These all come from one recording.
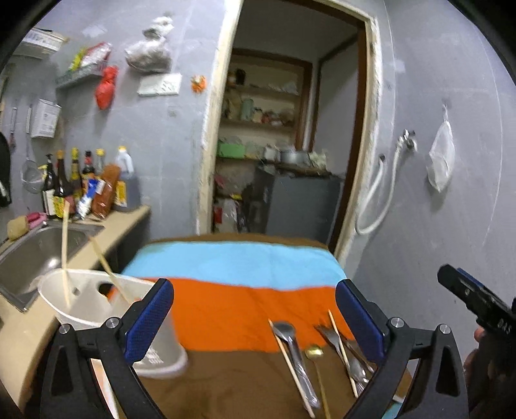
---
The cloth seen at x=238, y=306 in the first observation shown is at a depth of 333 mm.
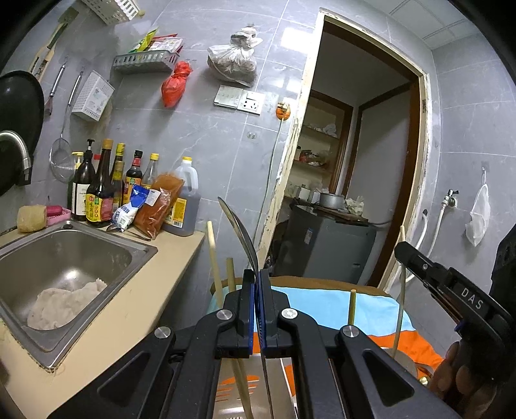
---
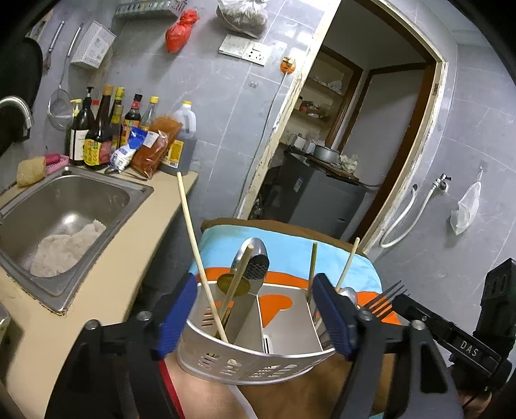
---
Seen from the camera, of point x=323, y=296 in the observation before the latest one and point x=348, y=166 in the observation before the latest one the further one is point x=348, y=166 in the observation before the latest one.
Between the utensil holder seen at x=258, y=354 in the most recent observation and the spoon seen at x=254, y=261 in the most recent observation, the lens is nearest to the utensil holder.
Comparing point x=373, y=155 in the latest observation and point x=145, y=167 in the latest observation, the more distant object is point x=373, y=155 in the latest observation.
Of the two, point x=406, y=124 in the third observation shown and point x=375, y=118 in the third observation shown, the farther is point x=375, y=118 in the third observation shown.
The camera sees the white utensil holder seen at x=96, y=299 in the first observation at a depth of 184 mm.
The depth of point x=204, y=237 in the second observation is 694 mm.
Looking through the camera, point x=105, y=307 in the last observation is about 191 mm away.
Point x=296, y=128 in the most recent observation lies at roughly 1890 mm from the camera.
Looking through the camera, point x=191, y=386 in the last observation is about 167 mm away.
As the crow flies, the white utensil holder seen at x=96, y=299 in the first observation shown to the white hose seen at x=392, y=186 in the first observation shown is 977 mm.
